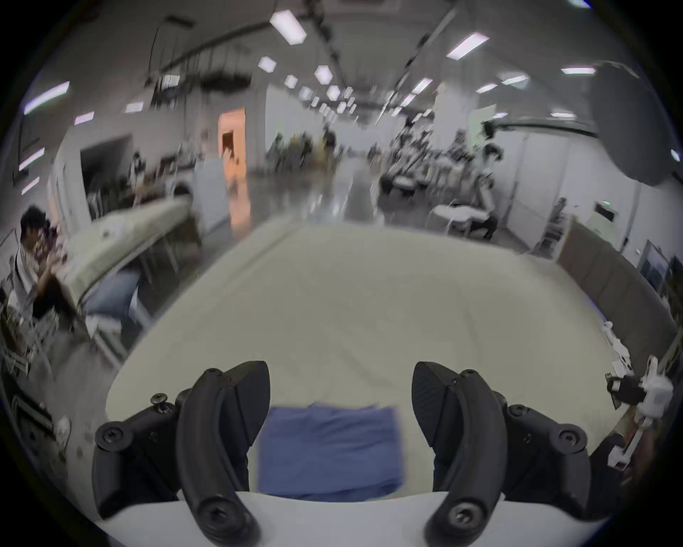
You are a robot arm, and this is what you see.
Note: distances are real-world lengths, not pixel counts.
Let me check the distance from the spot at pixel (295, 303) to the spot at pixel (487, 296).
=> roughly 68.2 cm
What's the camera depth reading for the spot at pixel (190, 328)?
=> roughly 45.8 cm
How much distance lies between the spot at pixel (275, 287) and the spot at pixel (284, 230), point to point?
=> roughly 49.6 cm
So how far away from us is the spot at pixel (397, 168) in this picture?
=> roughly 343.1 cm
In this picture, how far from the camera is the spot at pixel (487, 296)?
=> roughly 62.7 cm
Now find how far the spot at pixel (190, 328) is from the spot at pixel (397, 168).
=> roughly 397.4 cm
